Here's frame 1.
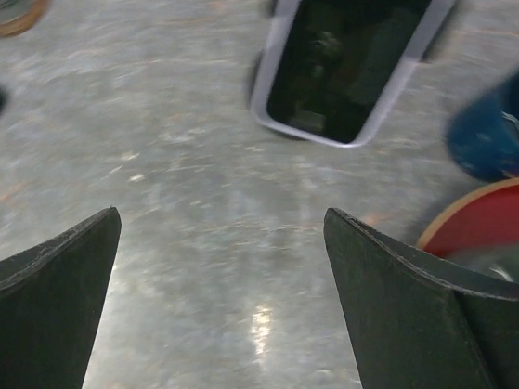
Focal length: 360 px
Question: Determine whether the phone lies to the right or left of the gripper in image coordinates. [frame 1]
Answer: right

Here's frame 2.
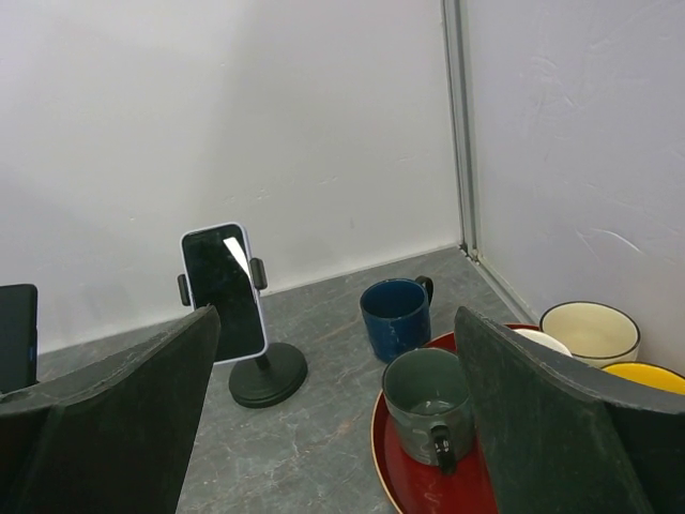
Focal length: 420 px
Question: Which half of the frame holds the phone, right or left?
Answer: left

